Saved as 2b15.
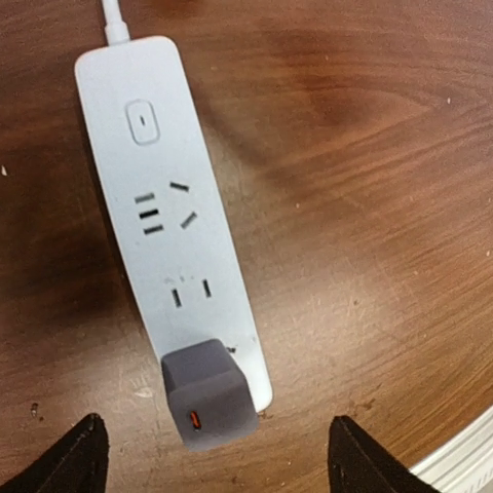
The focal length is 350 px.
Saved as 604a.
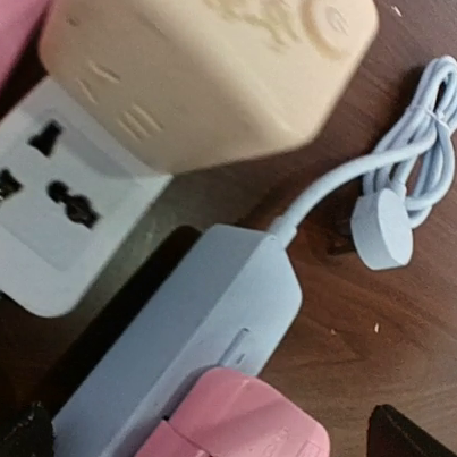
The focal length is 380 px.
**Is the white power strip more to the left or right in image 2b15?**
left

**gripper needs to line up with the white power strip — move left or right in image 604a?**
left

